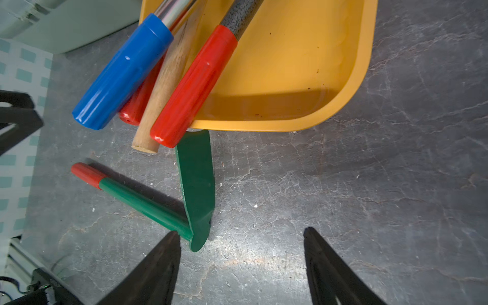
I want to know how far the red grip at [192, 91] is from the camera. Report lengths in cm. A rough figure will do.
Maybe 15 centimetres.
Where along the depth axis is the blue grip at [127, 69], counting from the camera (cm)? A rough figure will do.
I'd say 15 centimetres.
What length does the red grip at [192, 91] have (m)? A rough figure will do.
About 0.11 metres, I think.
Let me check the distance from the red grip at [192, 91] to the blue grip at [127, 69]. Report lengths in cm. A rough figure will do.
6 centimetres
